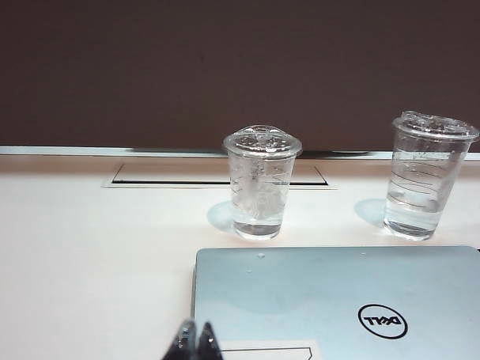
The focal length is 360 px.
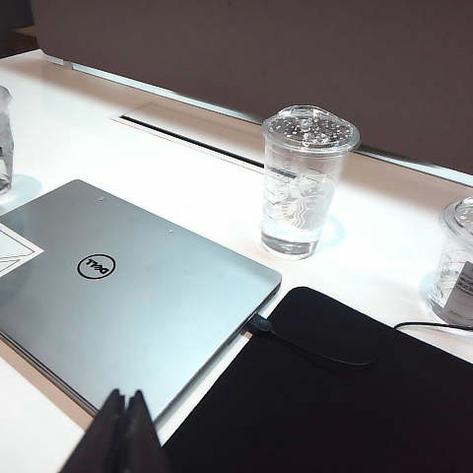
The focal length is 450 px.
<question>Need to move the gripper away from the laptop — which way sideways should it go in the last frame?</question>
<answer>right</answer>
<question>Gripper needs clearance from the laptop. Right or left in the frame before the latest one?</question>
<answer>left</answer>
